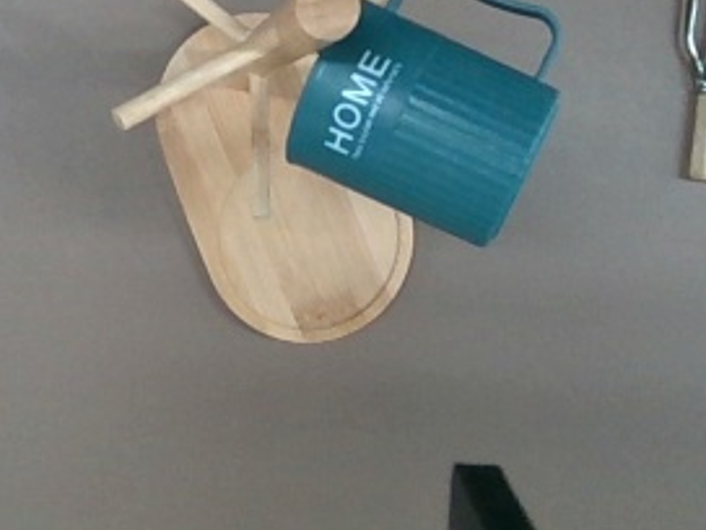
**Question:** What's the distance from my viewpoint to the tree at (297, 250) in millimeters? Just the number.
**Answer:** 657

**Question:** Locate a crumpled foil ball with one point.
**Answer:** can't see any crumpled foil ball

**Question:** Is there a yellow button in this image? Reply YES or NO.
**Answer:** NO

